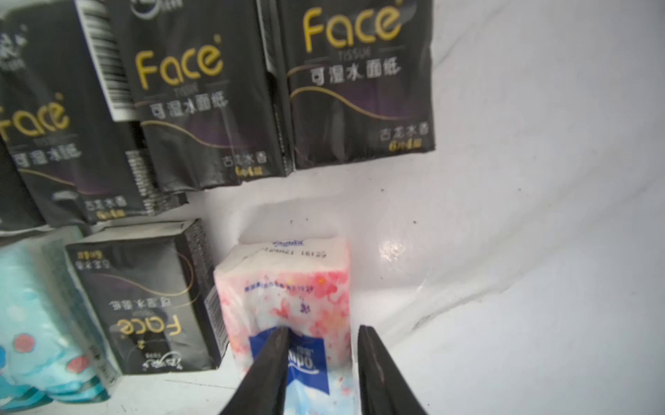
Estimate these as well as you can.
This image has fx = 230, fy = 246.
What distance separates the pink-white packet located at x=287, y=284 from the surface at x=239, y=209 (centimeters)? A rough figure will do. 4
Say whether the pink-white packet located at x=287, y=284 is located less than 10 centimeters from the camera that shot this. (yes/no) yes
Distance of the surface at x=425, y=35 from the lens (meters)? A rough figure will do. 0.07
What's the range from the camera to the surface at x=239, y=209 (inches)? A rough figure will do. 4
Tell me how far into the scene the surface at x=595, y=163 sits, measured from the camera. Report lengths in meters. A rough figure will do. 0.09
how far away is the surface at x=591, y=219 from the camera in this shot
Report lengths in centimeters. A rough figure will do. 10
